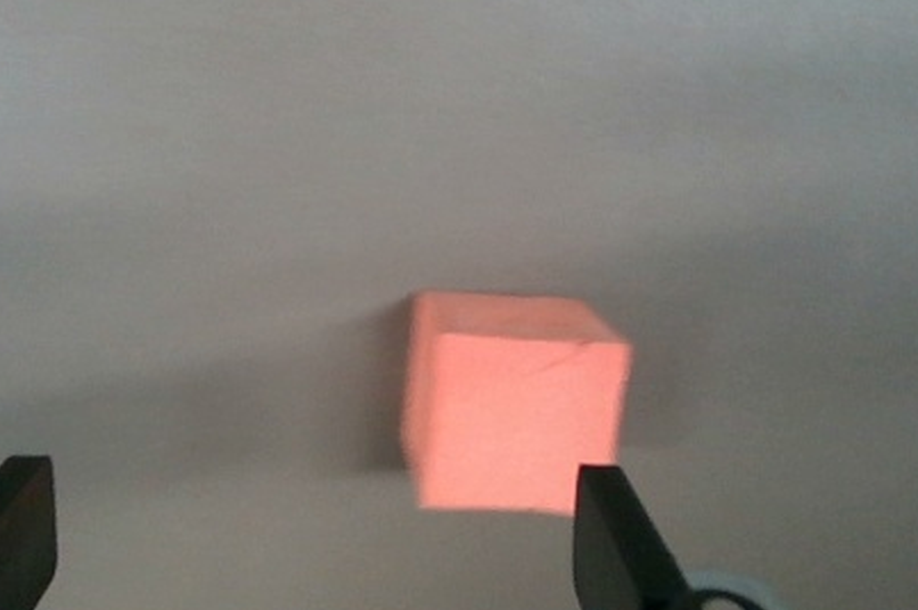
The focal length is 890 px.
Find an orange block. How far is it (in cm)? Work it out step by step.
Position in the image: (518, 376)
Endpoints: (510, 509), (520, 298)
Size in pixels = sqrt((520 - 510)**2 + (509 - 298)**2) = 211 px
Physical size ~ 7.5 cm
Distance = focal length * physical size / size in pixels = 890 * 7.5 / 211 = 31.6 cm
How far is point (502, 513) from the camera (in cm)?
34.8
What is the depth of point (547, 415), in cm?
29.0
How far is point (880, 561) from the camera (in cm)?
35.5
